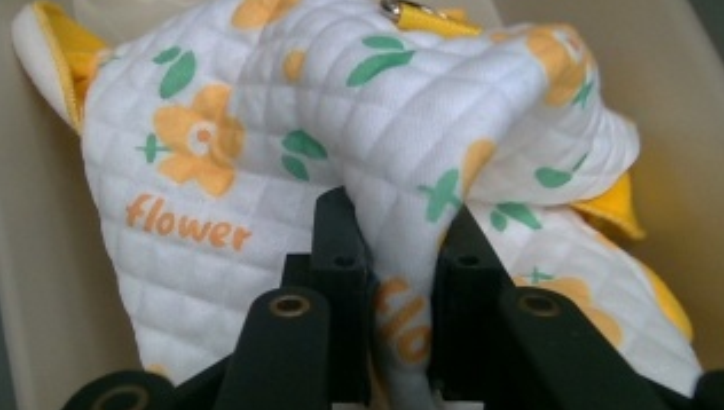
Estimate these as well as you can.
need distance the surface at (709, 117) to the surface at (381, 166)
Report lengths in centimetres. Answer in a sentence.
Answer: The surface at (709, 117) and the surface at (381, 166) are 11.1 cm apart.
Range to the surface at (200, 95)? Report lengths in centimetres. Answer in a sentence.
Answer: The distance between the camera and the surface at (200, 95) comes out to 12.4 cm.
Distance from the surface at (638, 186) to the surface at (200, 95)? Report lengths in centimetres. Answer in a sentence.
Answer: The surface at (200, 95) and the surface at (638, 186) are 14.3 cm apart.
Could you figure out which of the surface at (638, 186) and the surface at (367, 195) is farther away? Answer in a sentence.
Answer: Measured from the camera, the farther of the surface at (638, 186) and the surface at (367, 195) is the surface at (638, 186).
Say the depth of the surface at (709, 117). Report lengths in centimetres. Answer in a sentence.
Answer: The picture puts the surface at (709, 117) at a depth of 14.2 cm.
